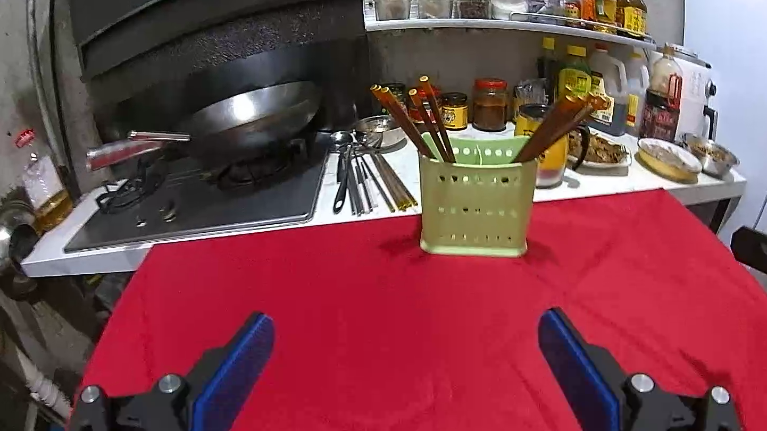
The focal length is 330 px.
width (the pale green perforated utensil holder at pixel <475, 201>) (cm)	13
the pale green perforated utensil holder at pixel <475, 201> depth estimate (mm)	371
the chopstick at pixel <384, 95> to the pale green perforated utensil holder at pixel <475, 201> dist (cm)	16
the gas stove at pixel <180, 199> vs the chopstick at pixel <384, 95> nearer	chopstick
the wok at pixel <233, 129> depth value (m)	0.47
